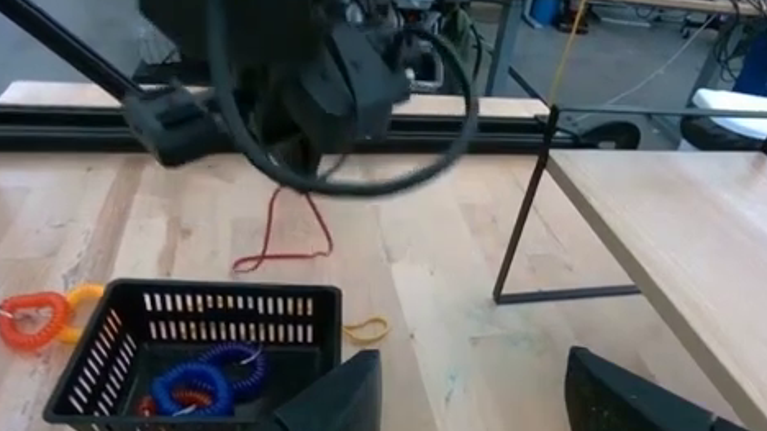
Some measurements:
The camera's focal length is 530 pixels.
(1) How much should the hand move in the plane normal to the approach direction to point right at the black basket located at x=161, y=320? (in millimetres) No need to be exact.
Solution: left 194mm; down 103mm
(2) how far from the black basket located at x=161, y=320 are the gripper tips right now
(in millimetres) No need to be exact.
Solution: 329mm
